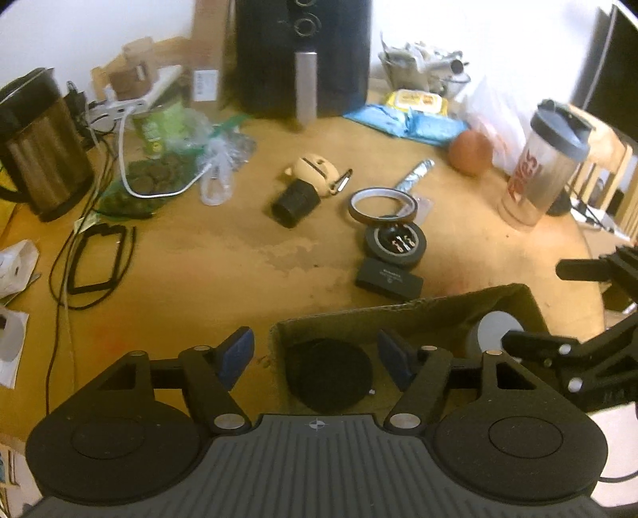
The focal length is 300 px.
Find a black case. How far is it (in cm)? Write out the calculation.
Position in the image: (389, 279)
Edge pixels: (358, 269), (420, 292)
Span in pixels = sqrt((420 - 358)**2 + (292 - 269)**2) = 66 px
Actual span ~ 6.9 cm
Distance from the camera = focal length * actual span / span in pixels = 300 * 6.9 / 66 = 31.4 cm
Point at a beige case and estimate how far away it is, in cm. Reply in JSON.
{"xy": [315, 167], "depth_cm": 36.5}
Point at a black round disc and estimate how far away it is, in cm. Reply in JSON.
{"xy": [331, 375], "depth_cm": 21.4}
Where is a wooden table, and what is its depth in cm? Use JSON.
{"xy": [223, 259], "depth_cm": 32.8}
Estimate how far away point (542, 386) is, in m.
0.060
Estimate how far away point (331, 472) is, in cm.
4.6
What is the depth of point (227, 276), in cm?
31.5
